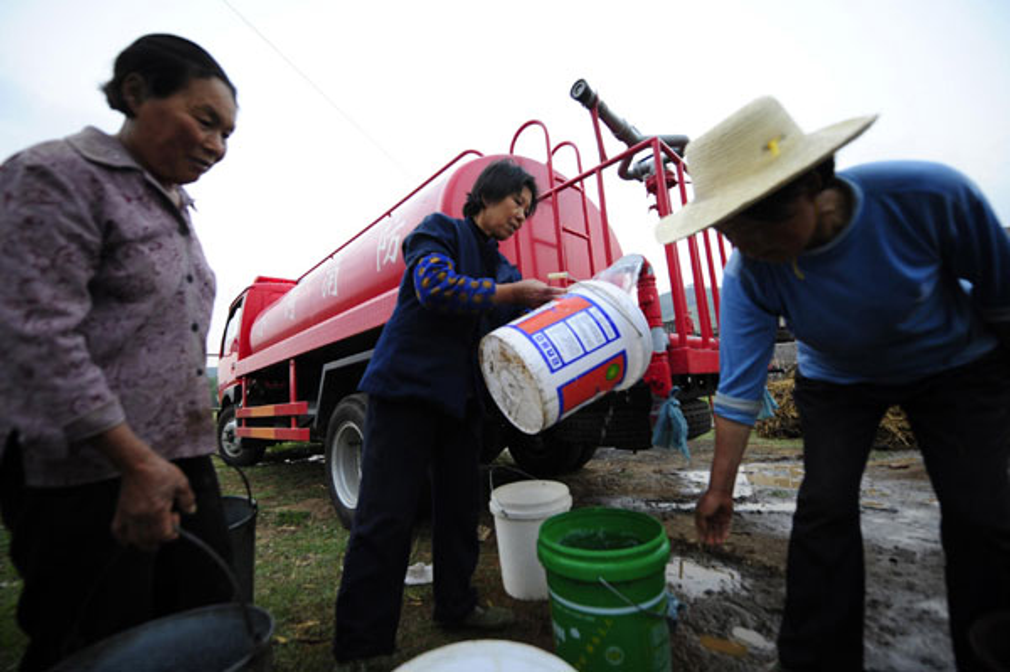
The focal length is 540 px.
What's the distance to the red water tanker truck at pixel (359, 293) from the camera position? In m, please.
Depth: 3.94 m.
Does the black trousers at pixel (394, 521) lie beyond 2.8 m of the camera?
No
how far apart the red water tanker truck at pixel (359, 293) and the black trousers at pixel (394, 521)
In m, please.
About 2.29 m apart.
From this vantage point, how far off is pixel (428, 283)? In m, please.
Roughly 1.96 m from the viewpoint.
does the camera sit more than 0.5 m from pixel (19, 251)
Yes
